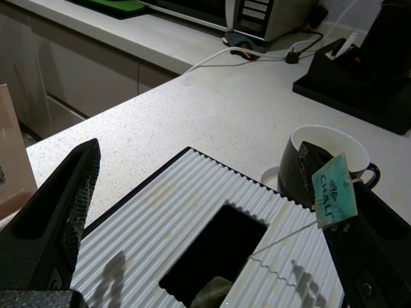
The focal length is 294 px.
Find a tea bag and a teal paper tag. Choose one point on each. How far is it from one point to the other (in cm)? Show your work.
Tea bag: at (211, 293), depth ≈ 14.6 cm
Teal paper tag: at (334, 192), depth ≈ 9.9 cm
Offset across the image ≈ 6.6 cm
Depth offset = 14.6 - 9.9 = 4.7 cm
Straight-line distance = √(offset across the image² + depth offset²) = √(6.6² + 4.7²) = 8.1 cm
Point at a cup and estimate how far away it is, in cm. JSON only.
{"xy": [292, 176], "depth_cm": 34.9}
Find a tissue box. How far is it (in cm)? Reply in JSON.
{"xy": [157, 211], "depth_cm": 17.6}
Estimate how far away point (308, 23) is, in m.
1.027
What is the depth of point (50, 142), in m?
0.447
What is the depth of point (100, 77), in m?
1.026
